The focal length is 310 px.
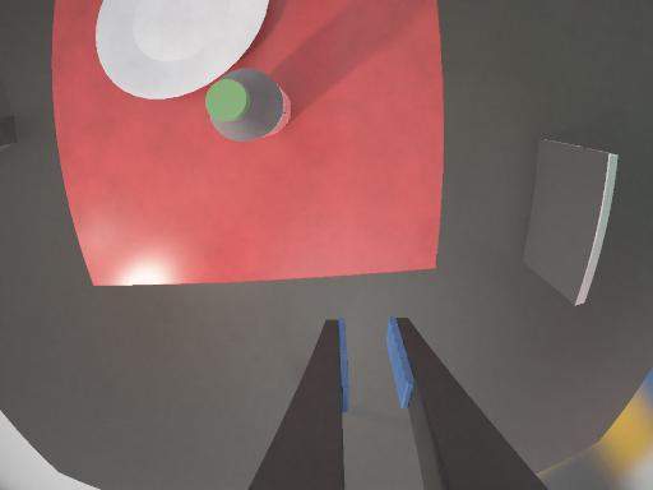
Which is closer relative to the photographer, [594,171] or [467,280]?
[594,171]

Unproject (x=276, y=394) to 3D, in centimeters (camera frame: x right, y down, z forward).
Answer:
(-29.5, 87.8, 163.0)

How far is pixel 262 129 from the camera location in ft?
0.80

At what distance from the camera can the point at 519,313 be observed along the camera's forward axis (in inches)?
58.88

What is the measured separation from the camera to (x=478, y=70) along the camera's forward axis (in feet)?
3.31

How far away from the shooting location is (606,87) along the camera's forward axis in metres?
1.00

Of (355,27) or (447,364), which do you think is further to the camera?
(447,364)

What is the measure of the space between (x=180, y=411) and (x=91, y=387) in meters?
0.78

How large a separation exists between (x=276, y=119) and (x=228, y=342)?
1.44m

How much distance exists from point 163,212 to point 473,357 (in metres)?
1.79

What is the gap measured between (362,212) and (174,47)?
354 millimetres

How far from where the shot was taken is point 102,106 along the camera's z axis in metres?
0.34

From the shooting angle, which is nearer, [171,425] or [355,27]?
[355,27]

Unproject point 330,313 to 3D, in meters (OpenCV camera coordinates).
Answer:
(0.021, 0.321, 1.413)

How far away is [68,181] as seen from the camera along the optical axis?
1.236 ft

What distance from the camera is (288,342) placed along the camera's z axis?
4.834 feet

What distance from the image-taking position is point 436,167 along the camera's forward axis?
403 mm
